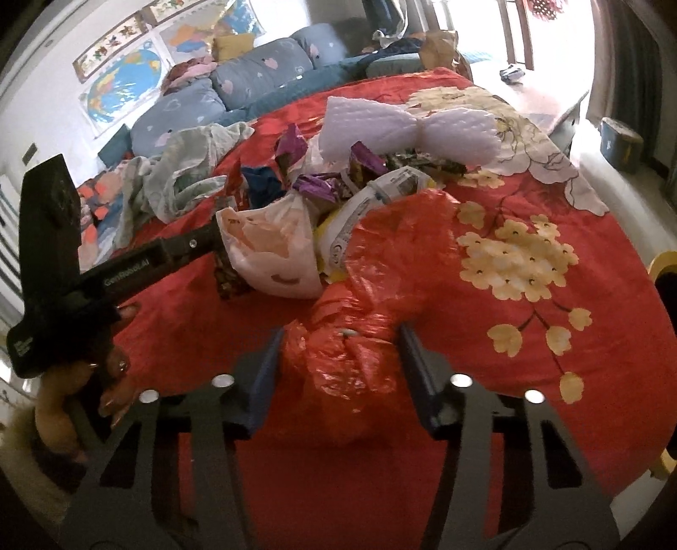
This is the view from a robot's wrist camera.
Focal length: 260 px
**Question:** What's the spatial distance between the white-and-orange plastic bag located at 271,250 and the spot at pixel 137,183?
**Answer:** 44.5 cm or so.

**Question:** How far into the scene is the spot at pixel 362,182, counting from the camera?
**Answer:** I'd say 18.4 cm.

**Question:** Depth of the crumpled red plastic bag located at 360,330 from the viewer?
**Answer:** Somewhere near 11.1 cm.

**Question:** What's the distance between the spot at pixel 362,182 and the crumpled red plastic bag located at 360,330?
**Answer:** Around 11.6 cm.

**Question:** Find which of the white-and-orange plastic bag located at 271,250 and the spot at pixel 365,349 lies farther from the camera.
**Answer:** That's the white-and-orange plastic bag located at 271,250.

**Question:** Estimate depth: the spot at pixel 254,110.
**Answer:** Somewhere near 161.5 cm.

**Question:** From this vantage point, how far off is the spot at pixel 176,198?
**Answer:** 35.5 cm or so.

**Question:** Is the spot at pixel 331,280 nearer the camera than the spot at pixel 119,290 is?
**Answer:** No

